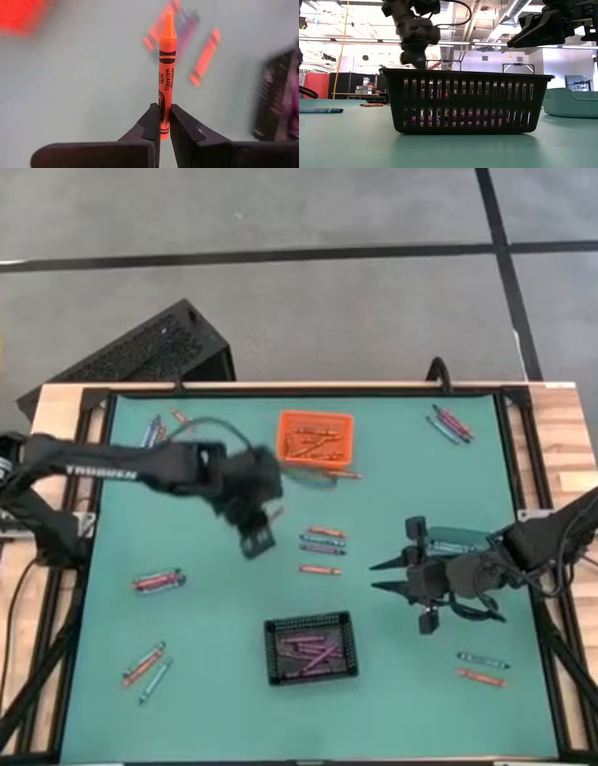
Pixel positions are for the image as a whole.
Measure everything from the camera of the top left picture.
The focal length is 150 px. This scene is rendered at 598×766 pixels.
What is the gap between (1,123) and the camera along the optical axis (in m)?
0.155

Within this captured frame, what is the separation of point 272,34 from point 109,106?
28.2 centimetres

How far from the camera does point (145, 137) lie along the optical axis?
0.062 metres

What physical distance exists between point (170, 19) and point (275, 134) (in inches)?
9.03

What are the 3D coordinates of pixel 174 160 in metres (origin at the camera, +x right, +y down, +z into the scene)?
(0.030, 0.097, 0.196)

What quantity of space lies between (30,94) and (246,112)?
0.288m

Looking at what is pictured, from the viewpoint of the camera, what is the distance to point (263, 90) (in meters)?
0.239

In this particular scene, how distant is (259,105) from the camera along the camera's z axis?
0.236 m

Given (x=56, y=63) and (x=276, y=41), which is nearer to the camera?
(x=56, y=63)

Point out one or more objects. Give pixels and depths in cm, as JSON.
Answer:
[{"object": "orange crayon", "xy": [166, 70], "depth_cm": 7.9}]

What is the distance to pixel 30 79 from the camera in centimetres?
16.5

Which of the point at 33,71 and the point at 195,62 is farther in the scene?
the point at 195,62

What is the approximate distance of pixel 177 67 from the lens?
0.207 metres

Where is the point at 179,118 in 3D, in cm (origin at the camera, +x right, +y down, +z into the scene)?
(1.5, 1.8, 8.0)

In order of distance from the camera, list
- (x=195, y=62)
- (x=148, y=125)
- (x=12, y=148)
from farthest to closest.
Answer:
(x=195, y=62)
(x=12, y=148)
(x=148, y=125)

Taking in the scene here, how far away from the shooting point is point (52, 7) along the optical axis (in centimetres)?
17.6

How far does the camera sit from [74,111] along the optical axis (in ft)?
0.566

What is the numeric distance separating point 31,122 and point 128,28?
0.509ft
